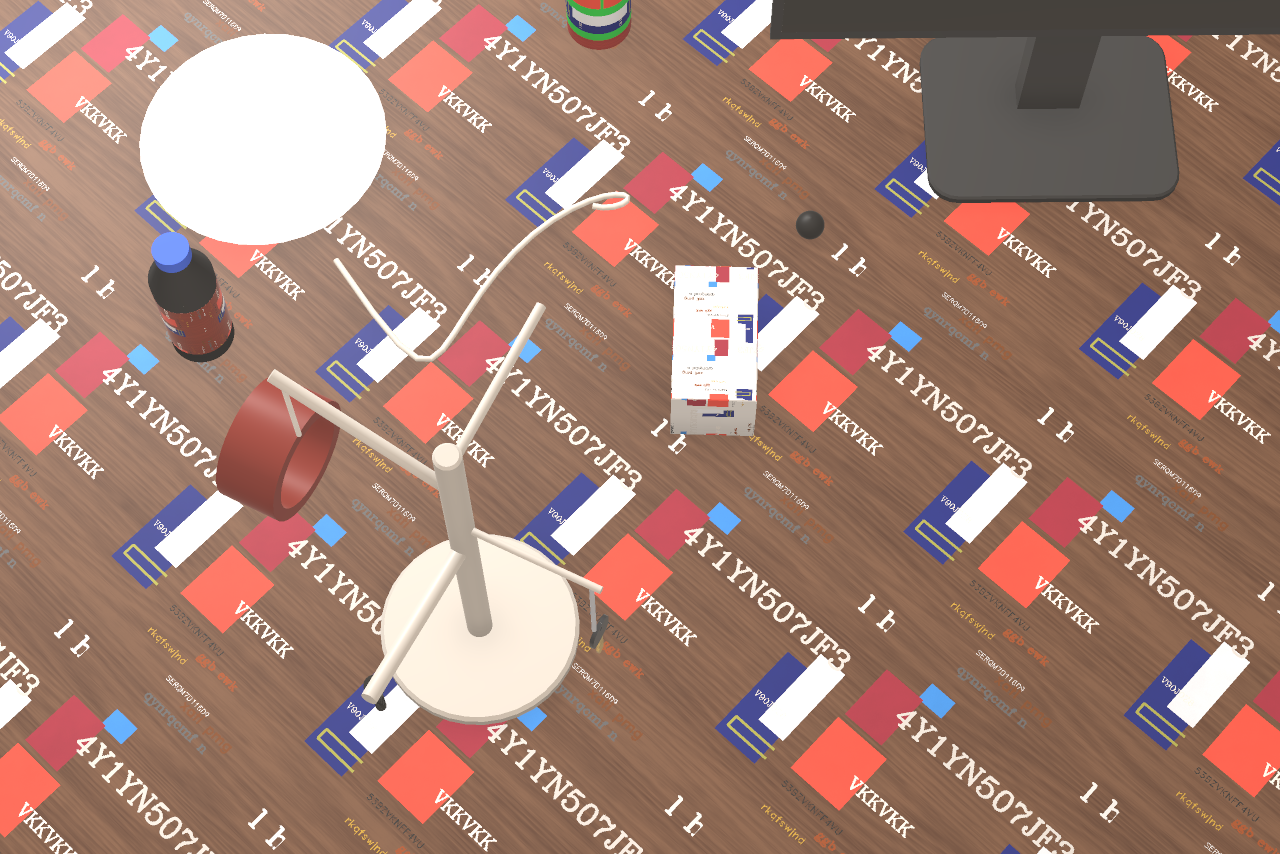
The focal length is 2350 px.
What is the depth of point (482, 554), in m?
1.902
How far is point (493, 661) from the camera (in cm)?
186.4
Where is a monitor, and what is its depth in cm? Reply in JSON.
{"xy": [1039, 87], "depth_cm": 204.9}
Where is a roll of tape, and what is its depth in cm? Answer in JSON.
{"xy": [275, 453], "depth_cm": 167.7}
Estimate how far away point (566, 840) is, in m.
1.817
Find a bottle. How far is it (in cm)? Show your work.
Location: (189, 299)
Edge pixels: (158, 308), (218, 284)
Apparent size = sqrt((218 - 158)**2 + (308 - 284)**2) = 65 px
Actual size ~ 5.2 cm
Distance = focal length * actual size / apparent size = 2350 * 5.2 / 65 = 188.0 cm
